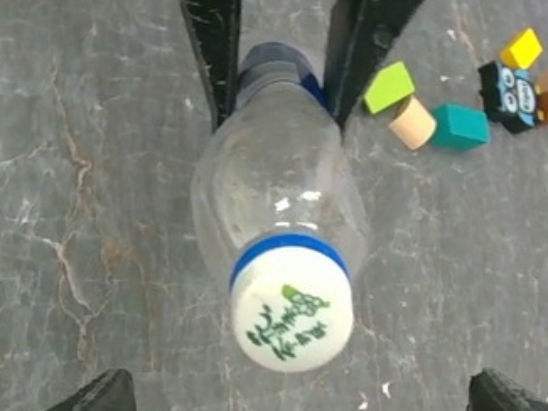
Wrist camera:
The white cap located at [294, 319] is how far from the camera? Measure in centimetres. approx. 17.4 centimetres
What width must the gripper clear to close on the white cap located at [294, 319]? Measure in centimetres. approx. 2.9 centimetres
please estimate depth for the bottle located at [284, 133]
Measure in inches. approx. 9.1 inches
